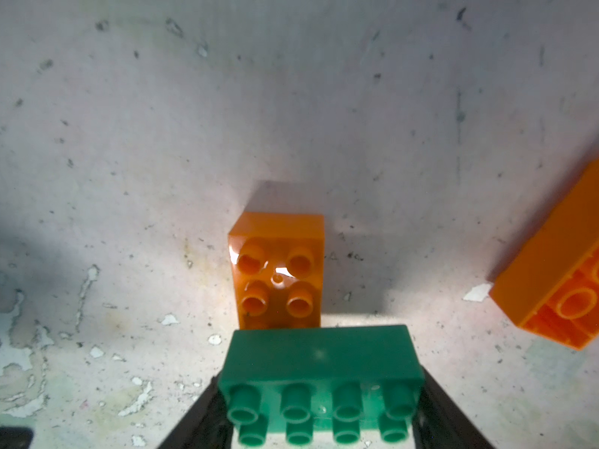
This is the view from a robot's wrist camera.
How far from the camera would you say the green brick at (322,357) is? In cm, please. The camera is 7.8 cm from the green brick at (322,357).
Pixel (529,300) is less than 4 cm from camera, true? no
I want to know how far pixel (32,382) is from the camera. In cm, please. That's 15.1 cm.
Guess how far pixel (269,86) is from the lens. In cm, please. Around 8.5 cm.
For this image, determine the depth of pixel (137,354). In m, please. 0.138 m, roughly.
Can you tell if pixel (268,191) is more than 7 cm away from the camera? yes
